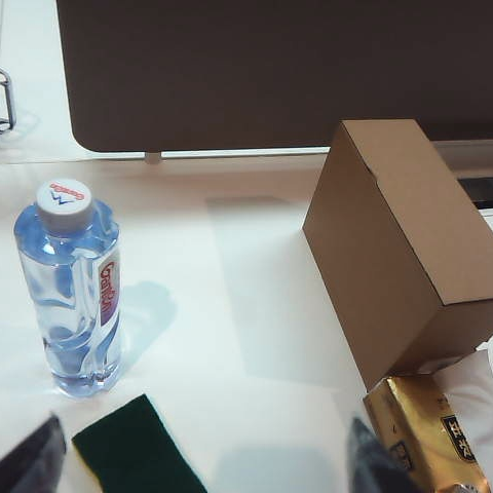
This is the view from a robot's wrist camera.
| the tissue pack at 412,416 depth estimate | 421 millimetres |
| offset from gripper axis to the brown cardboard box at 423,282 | right: 149 millimetres and down: 130 millimetres |
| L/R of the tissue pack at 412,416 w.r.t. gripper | right |
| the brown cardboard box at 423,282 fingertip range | 323 millimetres |
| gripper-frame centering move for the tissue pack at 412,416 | right: 153 millimetres and down: 257 millimetres |
